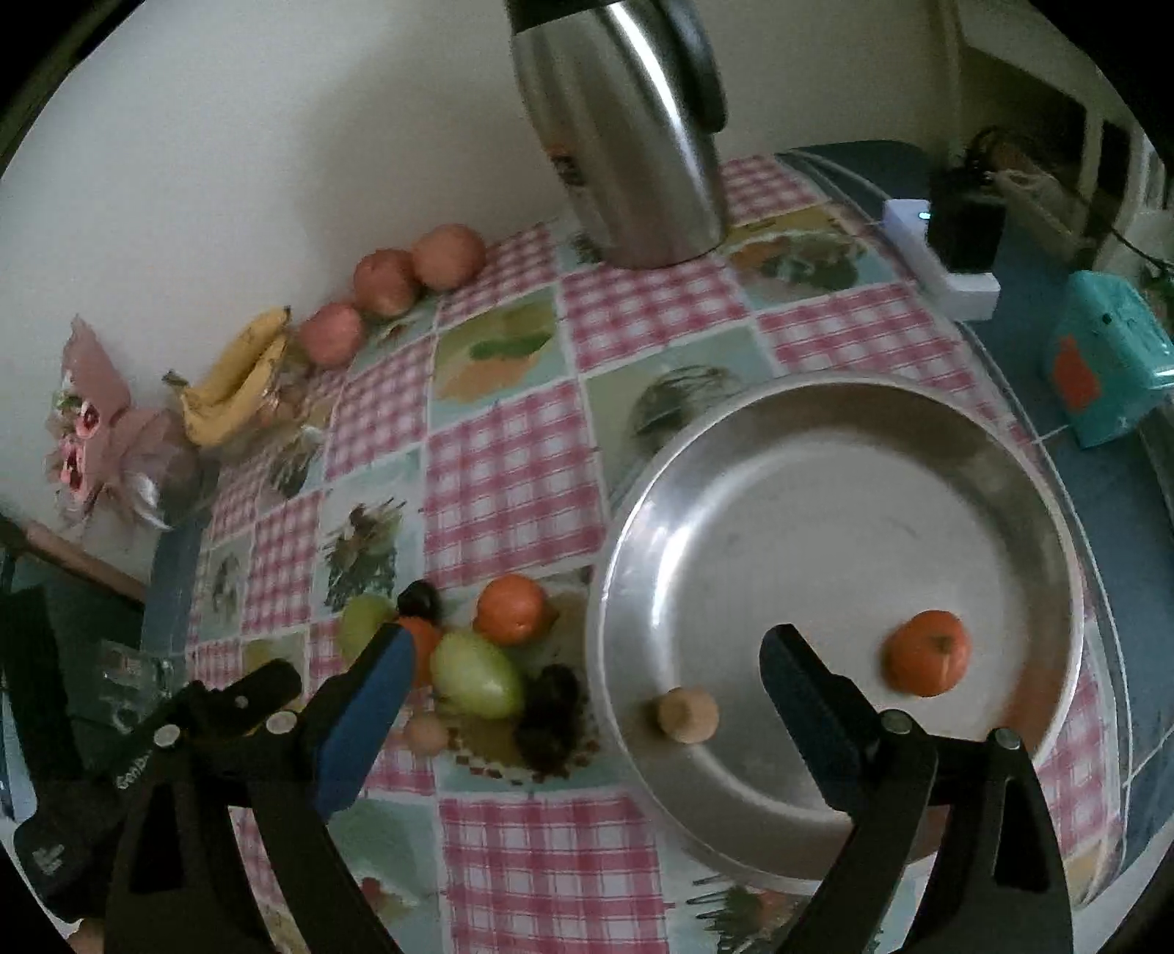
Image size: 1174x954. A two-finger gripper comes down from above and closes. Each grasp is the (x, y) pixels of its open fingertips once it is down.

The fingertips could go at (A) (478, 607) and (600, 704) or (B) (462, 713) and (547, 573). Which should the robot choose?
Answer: B

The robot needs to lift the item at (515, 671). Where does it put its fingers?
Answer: [[482, 732], [566, 583]]

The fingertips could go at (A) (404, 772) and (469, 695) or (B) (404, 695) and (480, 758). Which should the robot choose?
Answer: B

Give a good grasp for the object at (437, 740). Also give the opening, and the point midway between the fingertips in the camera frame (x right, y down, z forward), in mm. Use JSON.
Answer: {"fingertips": [[430, 696], [438, 775]], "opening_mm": 47, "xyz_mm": [-84, 129, 218]}

